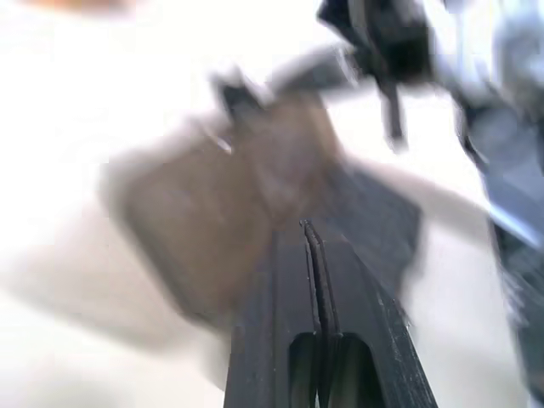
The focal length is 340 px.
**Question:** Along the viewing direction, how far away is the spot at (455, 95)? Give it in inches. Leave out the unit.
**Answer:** 8.4

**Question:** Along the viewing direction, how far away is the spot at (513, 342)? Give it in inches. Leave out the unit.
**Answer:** 10.1

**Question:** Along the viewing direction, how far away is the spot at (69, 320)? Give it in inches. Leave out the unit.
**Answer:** 6.0

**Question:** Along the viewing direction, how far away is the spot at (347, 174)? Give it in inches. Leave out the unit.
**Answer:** 12.5

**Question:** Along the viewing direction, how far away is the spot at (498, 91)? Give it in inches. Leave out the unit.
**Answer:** 7.8

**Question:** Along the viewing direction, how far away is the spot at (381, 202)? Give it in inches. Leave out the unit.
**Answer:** 11.8

